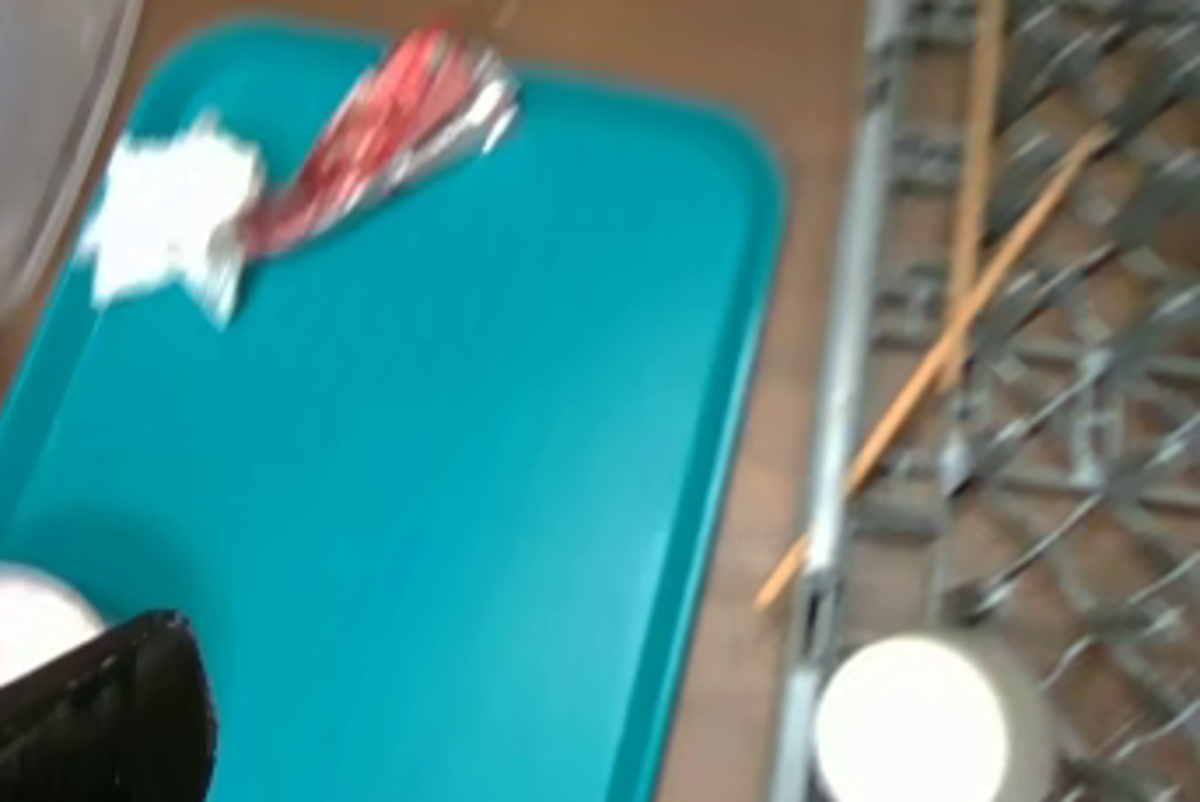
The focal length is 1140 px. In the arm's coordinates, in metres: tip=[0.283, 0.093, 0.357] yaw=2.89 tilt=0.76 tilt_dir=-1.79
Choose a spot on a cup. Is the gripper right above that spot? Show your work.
Cup: pixel (935, 723)
Going straight down, the gripper lands at: (774, 659)
Error right in the picture ≈ 0.049 m
Error up in the picture ≈ -0.017 m
Picture right, in the arm's axes = (cos(yaw), sin(yaw)) = (cos(2.89), sin(2.89)) = (-0.969, 0.249)
Picture up, in the arm's axes = (-sin(yaw), cos(yaw)) = (-0.249, -0.969)
Move = error right · picture right + error up · picture up = 0.049 · (-0.969, 0.249) + (-0.017) · (-0.249, -0.969) = (-0.043, 0.029) m
Goal = tip + move = (0.283, 0.093) + (-0.043, 0.029) = (0.240, 0.122) m
Length of the move = √((-0.043)² + 0.029²) = 0.052 m
Lined up (within 0.02 m)? 0.052 ≥ 0.02, so no
